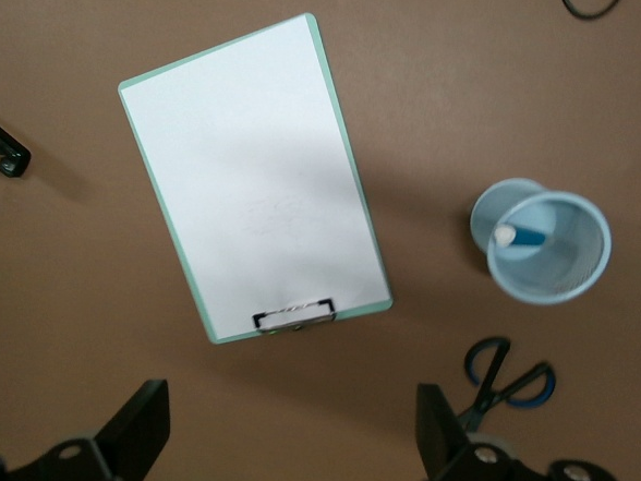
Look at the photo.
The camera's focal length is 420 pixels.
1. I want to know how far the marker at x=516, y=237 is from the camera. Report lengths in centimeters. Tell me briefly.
It's about 33.5 cm away.
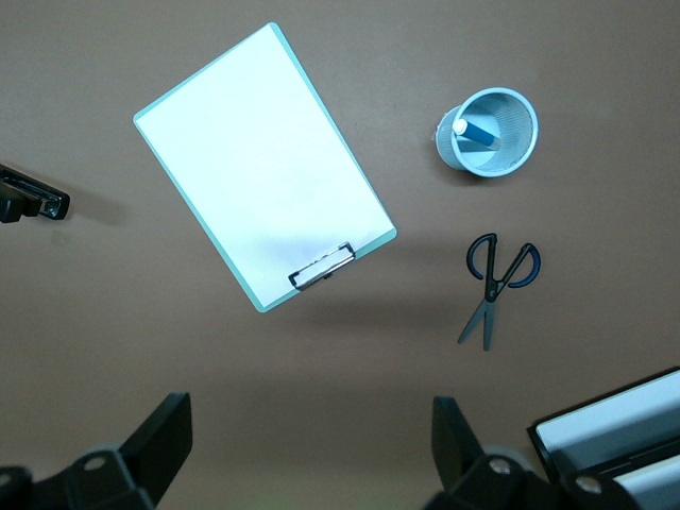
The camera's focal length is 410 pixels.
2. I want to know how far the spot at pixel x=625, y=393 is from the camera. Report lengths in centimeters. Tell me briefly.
It's about 55.9 cm away.
